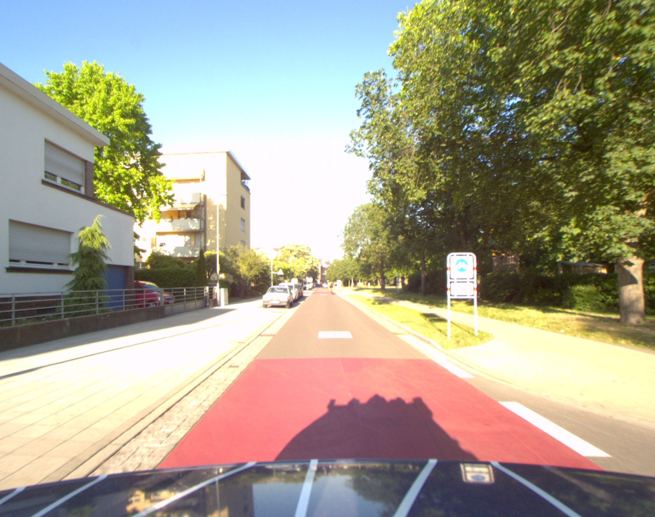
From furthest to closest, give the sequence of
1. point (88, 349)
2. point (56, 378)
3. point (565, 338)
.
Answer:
1. point (565, 338)
2. point (88, 349)
3. point (56, 378)

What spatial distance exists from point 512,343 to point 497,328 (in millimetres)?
2607

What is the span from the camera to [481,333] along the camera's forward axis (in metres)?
10.5

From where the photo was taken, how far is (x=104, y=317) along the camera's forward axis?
409 inches

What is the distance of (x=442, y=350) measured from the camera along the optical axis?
27.8 feet

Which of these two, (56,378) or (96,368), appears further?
(96,368)

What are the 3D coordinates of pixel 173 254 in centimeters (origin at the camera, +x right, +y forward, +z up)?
(-1593, 3547, 34)

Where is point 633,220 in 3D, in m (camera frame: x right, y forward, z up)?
(7.22, 8.71, 0.88)

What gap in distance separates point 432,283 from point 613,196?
21.9 m

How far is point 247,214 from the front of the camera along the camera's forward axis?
148ft

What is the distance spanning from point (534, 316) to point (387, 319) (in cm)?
553

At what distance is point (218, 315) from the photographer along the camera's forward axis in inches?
665

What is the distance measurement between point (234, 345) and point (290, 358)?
7.80 feet

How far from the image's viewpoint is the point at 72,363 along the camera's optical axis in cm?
666

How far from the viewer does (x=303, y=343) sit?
989cm

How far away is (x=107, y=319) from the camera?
10.4 m

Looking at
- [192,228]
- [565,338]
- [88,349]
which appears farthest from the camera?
[192,228]

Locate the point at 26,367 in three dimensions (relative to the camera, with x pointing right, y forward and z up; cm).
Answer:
(-567, 623, -205)

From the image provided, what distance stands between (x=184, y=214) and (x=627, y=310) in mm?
36242

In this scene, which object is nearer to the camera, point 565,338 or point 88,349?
point 88,349

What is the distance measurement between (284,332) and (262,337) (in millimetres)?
1102

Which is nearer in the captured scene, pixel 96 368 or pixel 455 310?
pixel 96 368

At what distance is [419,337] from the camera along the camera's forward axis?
1027 centimetres
